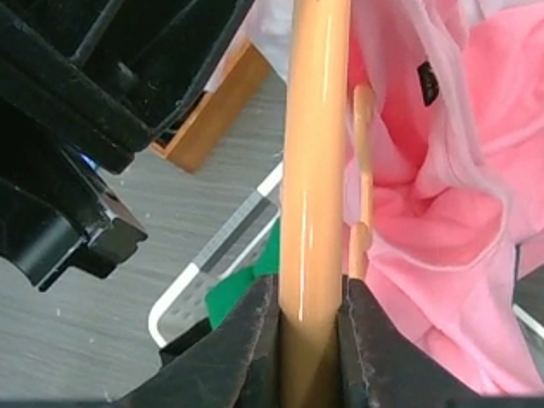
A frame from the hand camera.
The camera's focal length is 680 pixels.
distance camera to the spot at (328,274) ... 0.125m
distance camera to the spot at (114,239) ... 0.104m
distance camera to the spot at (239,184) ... 0.666m
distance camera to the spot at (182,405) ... 0.079m
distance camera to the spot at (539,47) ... 0.460m
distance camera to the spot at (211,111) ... 0.667m
